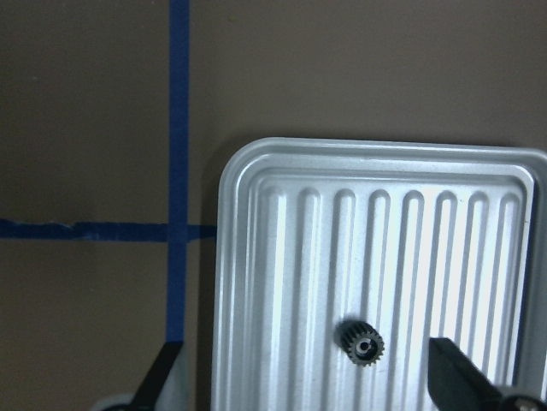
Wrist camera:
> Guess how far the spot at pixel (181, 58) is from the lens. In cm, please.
20.2 cm.
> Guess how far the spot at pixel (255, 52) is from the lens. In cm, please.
20.6 cm.
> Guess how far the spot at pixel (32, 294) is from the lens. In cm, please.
20.5 cm.
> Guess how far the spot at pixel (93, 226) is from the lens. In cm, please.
20.5 cm.
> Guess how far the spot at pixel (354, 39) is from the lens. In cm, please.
21.2 cm.
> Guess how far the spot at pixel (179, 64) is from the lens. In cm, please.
20.2 cm.
